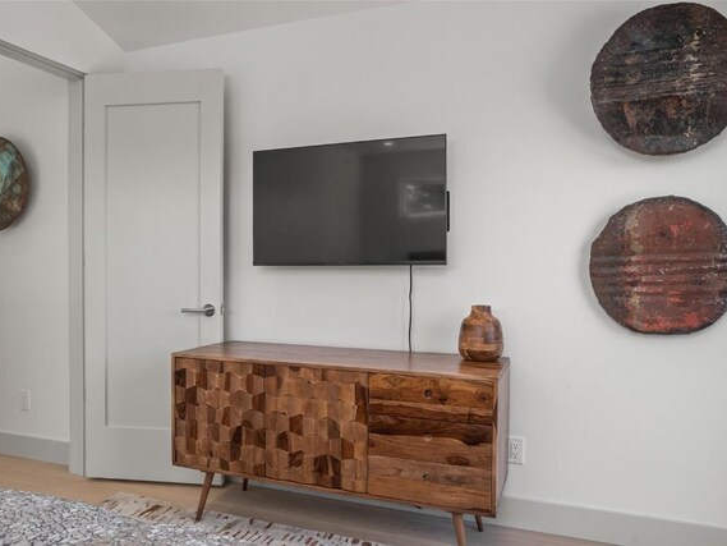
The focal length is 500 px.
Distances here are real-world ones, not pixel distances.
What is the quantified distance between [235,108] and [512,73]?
1.44 meters

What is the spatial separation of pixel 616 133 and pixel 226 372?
1.89 meters

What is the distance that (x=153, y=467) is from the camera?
267 cm

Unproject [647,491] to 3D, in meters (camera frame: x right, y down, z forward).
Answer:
(1.15, 0.88, 1.99)

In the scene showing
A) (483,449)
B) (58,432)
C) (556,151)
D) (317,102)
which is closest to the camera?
(483,449)

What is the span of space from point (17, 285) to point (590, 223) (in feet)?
10.8

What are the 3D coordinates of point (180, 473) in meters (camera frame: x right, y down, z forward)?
(-0.95, 1.04, 2.64)

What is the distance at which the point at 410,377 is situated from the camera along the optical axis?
1883 mm

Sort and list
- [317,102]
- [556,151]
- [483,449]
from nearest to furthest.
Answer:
[483,449]
[556,151]
[317,102]

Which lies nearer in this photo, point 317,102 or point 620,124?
point 620,124

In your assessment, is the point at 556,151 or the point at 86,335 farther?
the point at 86,335

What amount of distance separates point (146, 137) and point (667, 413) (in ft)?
9.15

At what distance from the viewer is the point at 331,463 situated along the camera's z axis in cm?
200

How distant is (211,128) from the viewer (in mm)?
2615

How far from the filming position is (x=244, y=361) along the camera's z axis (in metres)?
2.13

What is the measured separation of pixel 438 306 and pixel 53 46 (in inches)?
92.8

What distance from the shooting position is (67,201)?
3017 millimetres

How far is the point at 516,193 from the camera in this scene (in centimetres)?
219

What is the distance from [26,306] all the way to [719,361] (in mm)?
3678

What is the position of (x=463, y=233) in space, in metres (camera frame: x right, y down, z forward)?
(0.46, -0.18, 2.28)

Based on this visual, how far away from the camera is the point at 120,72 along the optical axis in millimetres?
2912

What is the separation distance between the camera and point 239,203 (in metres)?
2.71
